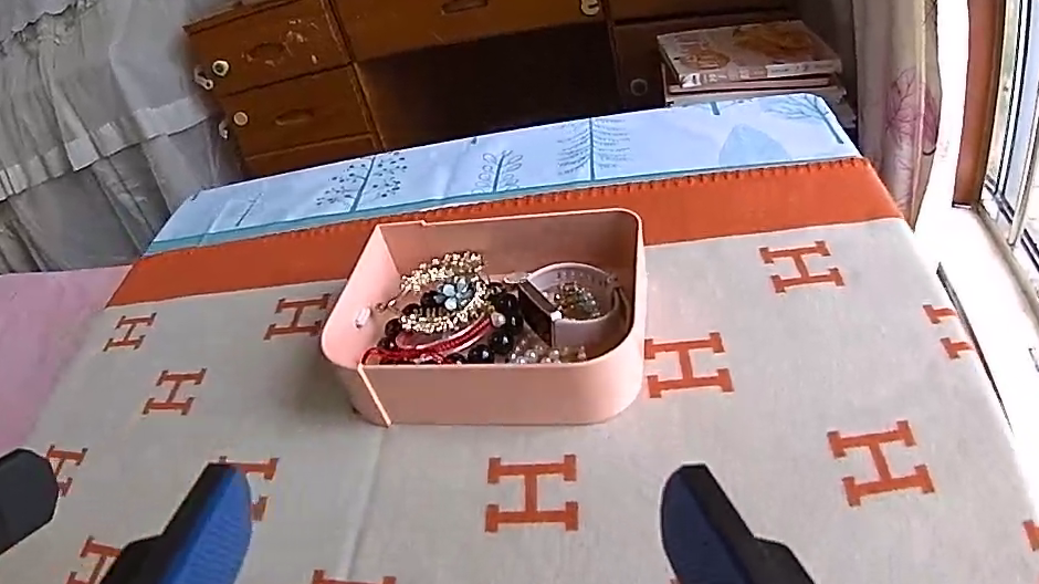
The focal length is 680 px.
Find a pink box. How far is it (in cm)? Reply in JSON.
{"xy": [585, 392], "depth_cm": 32.6}
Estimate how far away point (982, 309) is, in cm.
70.5
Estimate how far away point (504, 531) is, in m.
0.308
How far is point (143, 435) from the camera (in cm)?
42.9
